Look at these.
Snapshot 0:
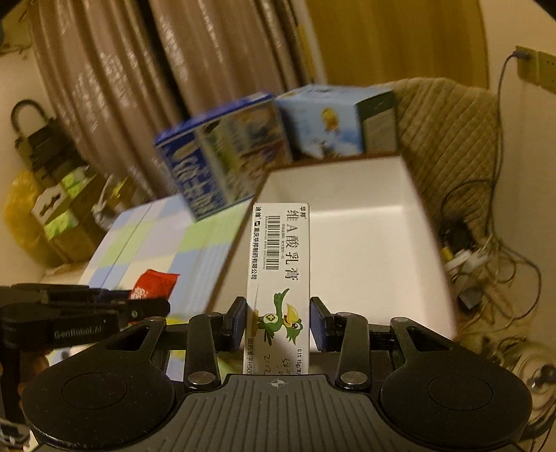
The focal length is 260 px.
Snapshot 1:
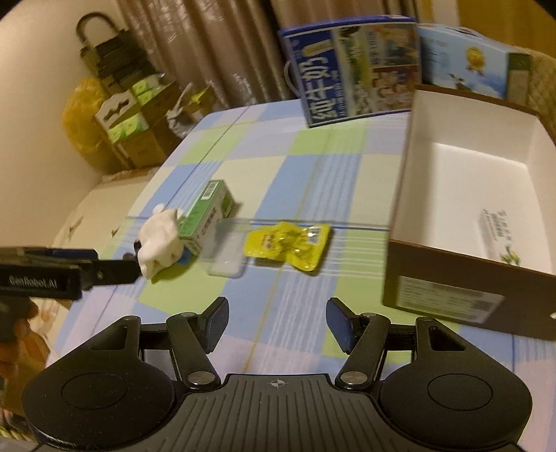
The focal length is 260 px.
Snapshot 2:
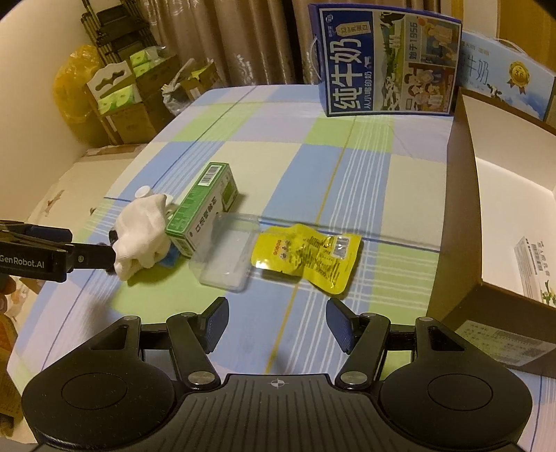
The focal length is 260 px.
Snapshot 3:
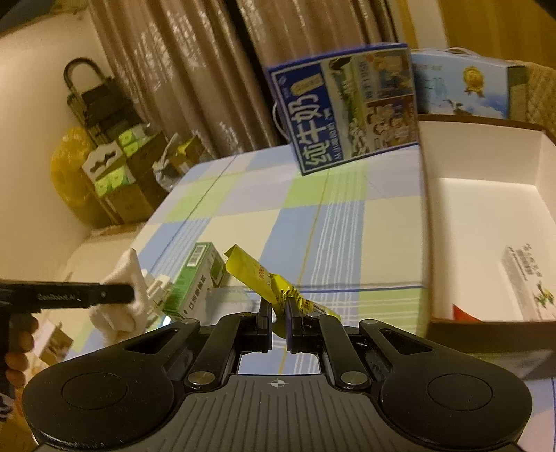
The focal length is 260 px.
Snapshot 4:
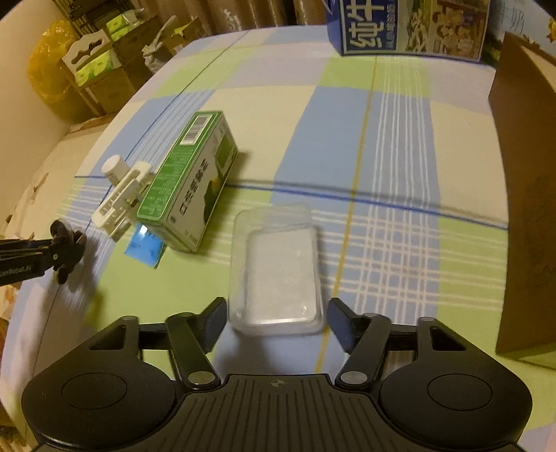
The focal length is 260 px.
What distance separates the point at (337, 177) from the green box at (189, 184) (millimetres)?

About 122 millimeters.

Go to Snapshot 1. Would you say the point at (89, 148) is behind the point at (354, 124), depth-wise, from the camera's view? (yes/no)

yes

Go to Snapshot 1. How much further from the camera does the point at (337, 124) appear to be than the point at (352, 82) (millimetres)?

The point at (337, 124) is farther by 71 millimeters.

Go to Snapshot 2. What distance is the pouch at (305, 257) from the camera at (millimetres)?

About 265 millimeters from the camera.

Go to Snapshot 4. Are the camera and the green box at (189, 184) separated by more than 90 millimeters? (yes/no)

yes

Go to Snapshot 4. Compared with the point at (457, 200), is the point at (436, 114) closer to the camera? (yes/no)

no

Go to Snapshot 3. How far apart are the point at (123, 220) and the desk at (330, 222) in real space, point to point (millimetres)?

1312 millimeters or so.

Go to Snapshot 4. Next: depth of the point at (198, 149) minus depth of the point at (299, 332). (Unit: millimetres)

25 millimeters more distance.

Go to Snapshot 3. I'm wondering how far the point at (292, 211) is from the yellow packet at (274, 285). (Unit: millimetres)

Around 314 millimeters, point to point.

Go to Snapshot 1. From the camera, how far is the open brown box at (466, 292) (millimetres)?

About 176 millimeters from the camera.

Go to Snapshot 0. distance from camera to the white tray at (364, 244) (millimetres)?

425 millimeters, roughly.

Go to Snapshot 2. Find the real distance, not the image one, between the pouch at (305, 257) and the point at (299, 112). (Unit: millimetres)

Around 352 millimeters.

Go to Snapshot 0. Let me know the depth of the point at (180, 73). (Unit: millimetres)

It's roughly 1220 millimeters from the lens.

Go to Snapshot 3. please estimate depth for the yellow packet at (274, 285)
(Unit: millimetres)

136 millimeters or so.

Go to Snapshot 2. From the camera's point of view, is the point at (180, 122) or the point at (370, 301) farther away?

The point at (180, 122) is further.

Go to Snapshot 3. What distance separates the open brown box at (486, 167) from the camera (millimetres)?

About 317 millimeters from the camera.

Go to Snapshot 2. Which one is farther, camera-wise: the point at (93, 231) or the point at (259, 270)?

I'd go with the point at (93, 231).

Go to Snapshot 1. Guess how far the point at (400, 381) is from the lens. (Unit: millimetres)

Around 53 millimeters.

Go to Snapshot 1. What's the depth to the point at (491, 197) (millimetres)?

That's 295 millimeters.

